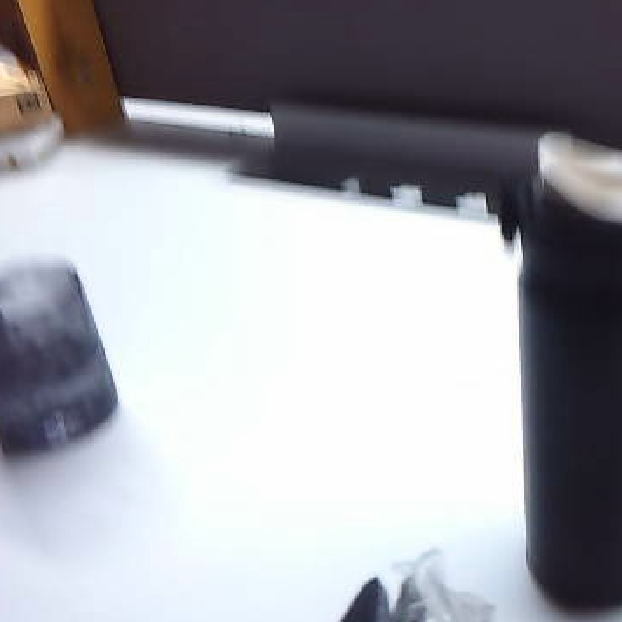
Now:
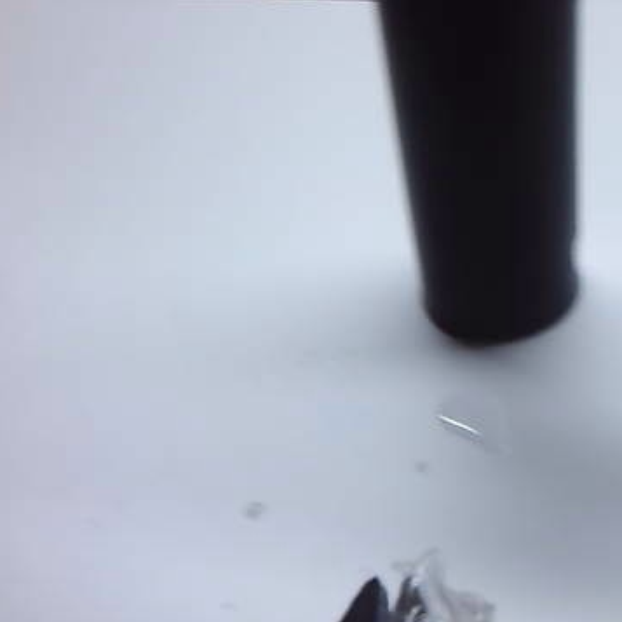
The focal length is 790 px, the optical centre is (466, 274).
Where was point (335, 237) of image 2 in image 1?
[451, 480]
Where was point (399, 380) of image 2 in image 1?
out of view
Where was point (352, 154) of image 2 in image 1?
[467, 393]
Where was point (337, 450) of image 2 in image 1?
out of view
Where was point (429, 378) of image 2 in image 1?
out of view
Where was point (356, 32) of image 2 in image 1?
[472, 261]
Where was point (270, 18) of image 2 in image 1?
[399, 235]
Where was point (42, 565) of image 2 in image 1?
out of view
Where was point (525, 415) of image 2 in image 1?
out of view
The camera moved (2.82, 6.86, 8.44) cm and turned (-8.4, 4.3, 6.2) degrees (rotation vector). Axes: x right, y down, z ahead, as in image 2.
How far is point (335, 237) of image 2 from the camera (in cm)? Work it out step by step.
In image 1: (451, 480)
Lens distortion: small
With the camera's turn undone = (451, 480) rotated by (8.4, -4.3, -6.2) degrees = (408, 364)
Disparity in y = 364 - 237 = 127 px
Pixels from centre = 364 - 274 = 90 px
Depth = (focal length × move down - pixels from centre × move ahead) / disparity = (790 × 6.86 - 90 × 8.44) / 127 = (5419.4 - 759.6) / 127 = 4659.8 / 127 = 36.7 cm
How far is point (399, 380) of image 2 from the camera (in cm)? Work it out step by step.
In image 1: out of view, so can't triangulate
Depth ≈ 28.9 cm
